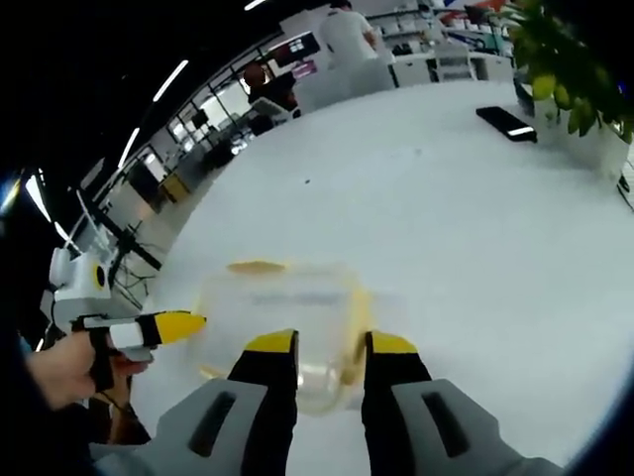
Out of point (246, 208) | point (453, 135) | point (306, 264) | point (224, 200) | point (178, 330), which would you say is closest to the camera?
point (178, 330)

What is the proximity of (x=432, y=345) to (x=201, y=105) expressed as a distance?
638.8 cm

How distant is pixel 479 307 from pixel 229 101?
614.9 centimetres

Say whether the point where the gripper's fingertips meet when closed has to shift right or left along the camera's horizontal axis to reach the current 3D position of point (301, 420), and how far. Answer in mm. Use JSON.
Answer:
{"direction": "left", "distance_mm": 34}

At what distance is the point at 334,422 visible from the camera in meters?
0.131

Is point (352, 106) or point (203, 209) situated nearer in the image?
point (203, 209)

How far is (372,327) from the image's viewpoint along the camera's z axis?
178 millimetres

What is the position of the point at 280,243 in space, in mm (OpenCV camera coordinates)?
(-67, 3, 304)

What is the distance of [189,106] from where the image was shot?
3.905 m

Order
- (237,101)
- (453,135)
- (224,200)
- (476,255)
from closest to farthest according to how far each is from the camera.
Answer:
(476,255), (453,135), (224,200), (237,101)

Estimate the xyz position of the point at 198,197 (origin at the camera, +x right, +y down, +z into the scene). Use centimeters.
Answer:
(-242.7, -82.9, 340.8)

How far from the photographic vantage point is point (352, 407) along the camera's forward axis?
0.137 meters

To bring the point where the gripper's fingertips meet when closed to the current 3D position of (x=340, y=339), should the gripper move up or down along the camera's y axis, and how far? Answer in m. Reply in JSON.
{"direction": "down", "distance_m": 0.037}

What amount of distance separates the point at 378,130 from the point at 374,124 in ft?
0.161

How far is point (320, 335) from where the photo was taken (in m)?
0.193

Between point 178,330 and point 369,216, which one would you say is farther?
point 369,216

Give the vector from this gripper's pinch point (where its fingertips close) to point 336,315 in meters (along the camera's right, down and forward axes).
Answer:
(-0.002, 0.018, 0.072)

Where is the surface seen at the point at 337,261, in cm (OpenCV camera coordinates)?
(1.2, 2.3, 24.2)

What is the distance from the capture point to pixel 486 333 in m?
0.126

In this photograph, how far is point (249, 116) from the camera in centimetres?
383.6

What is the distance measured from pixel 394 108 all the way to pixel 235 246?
21.45 inches

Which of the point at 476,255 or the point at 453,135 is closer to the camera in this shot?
the point at 476,255

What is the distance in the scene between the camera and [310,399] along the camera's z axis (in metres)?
0.153

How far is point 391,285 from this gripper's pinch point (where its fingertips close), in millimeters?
87

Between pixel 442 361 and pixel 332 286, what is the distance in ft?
0.448

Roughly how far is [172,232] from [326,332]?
12.502 feet

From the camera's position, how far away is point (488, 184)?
0.697 ft
